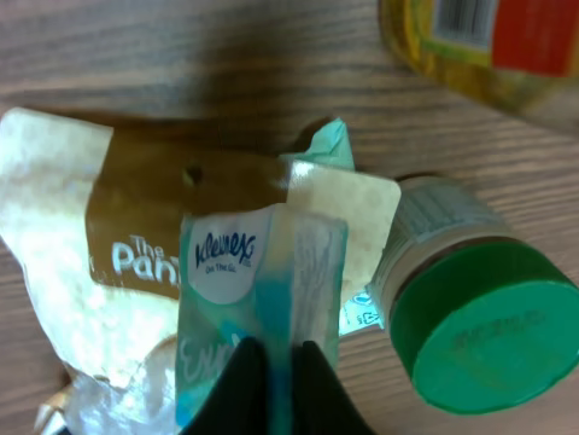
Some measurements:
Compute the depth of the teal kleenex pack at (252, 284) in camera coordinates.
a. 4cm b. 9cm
b.
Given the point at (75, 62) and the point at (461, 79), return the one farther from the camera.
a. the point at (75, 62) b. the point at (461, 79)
a.
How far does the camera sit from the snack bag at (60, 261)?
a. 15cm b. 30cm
a.
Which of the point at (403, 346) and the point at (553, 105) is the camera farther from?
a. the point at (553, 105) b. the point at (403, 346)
b.
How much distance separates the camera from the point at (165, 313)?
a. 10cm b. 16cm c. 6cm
b.
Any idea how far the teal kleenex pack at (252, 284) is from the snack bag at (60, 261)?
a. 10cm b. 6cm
a.
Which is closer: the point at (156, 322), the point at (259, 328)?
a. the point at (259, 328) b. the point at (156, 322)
a.
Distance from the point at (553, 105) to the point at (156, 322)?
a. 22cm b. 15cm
b.
